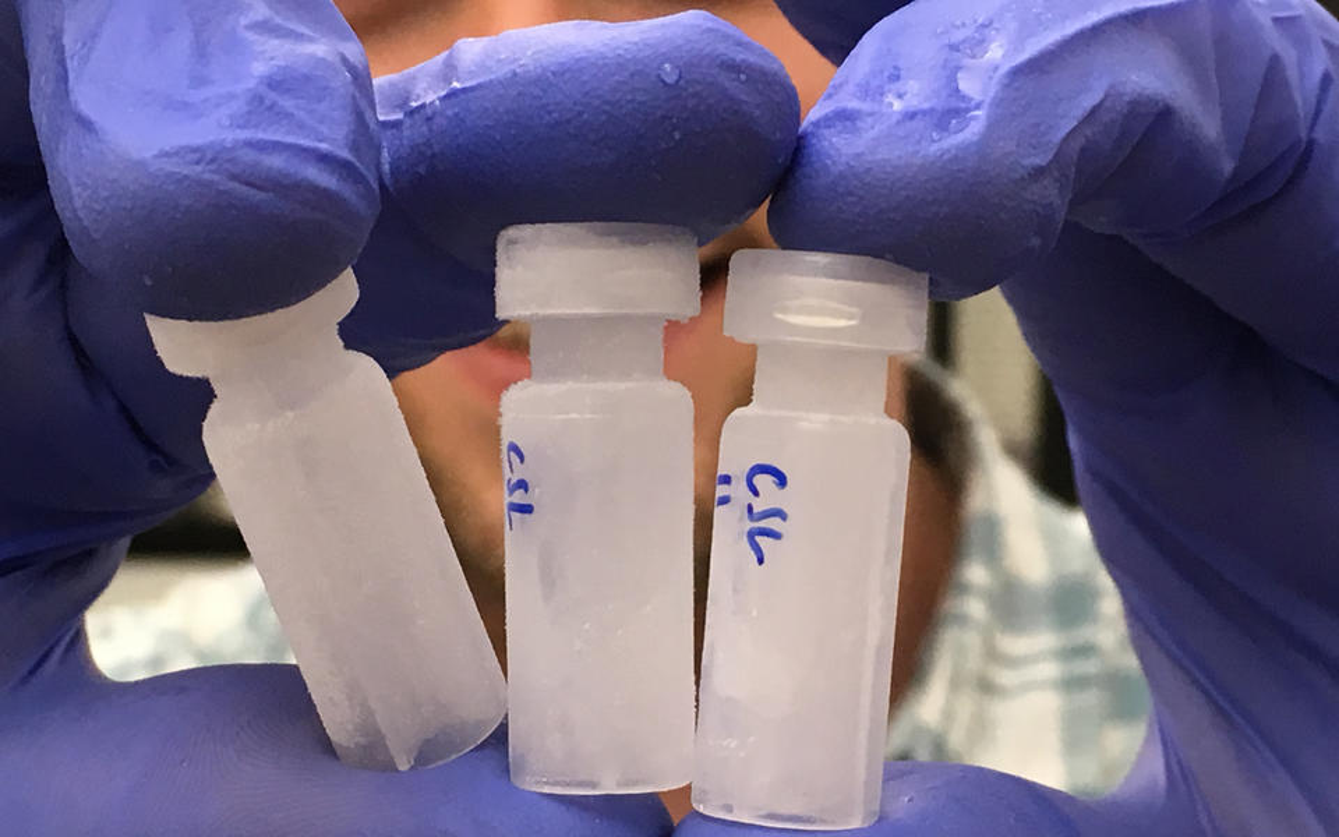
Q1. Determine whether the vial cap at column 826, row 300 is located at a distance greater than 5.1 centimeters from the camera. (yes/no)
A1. yes

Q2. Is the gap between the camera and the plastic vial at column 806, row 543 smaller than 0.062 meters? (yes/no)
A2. no

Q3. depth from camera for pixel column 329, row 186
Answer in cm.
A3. 8.3 centimeters

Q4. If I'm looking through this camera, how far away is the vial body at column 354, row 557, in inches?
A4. 3.7 inches

